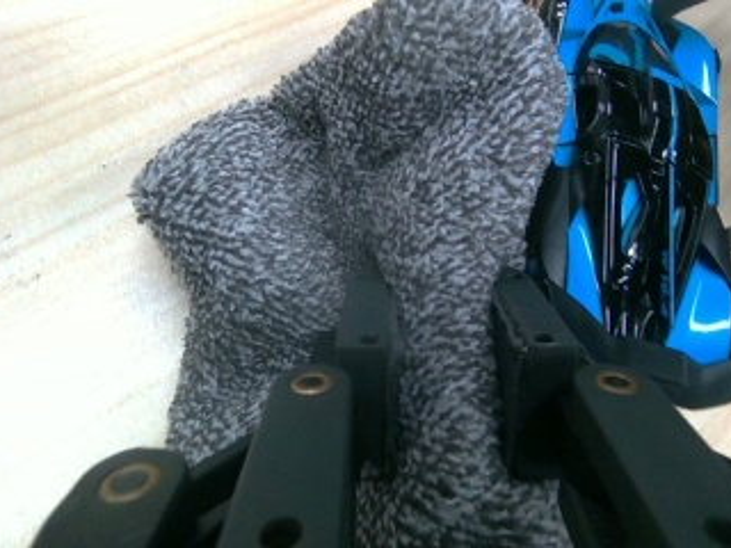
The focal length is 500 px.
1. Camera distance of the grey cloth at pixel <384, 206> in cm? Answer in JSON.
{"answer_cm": 9.0}
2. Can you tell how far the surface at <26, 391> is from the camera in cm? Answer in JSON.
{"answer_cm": 10.4}
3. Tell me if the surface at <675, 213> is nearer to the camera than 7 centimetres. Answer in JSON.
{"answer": false}
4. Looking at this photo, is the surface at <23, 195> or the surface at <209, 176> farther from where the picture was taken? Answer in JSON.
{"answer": "surface at <23, 195>"}
